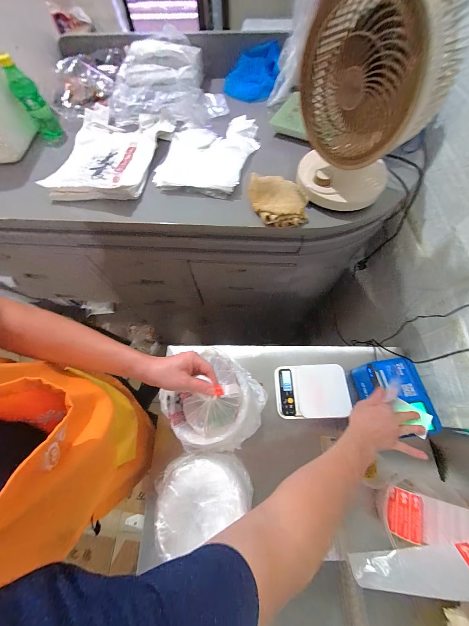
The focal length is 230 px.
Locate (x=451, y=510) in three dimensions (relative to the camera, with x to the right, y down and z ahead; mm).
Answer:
(417, 379, 435)

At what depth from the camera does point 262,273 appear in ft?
2.171

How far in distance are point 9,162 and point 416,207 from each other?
3.755ft

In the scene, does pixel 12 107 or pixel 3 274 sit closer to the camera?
pixel 12 107

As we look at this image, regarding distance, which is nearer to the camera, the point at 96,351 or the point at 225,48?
the point at 96,351

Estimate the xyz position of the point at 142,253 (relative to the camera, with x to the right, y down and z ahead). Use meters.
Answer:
(-0.261, -0.168, 0.644)

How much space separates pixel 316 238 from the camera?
0.543m

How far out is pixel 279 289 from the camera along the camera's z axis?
0.752 meters

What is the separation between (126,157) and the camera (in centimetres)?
59.9

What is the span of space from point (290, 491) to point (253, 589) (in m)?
0.127

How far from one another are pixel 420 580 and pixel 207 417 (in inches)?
18.64

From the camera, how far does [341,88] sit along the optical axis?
14.75 inches

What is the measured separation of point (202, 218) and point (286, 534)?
0.558m

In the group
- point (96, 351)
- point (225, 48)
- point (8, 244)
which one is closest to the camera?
point (96, 351)

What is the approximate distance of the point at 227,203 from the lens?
54.5 centimetres

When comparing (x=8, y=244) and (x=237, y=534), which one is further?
(x=8, y=244)

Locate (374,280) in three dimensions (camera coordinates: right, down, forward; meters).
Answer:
(0.519, -0.121, 0.837)

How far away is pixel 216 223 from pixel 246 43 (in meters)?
0.646

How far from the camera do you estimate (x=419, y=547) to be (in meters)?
0.411

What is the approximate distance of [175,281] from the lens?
0.753 meters

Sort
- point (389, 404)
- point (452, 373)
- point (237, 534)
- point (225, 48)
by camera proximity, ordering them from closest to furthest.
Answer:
point (237, 534)
point (389, 404)
point (452, 373)
point (225, 48)

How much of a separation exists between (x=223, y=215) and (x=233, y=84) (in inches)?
24.14

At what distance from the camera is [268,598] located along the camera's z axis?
227mm
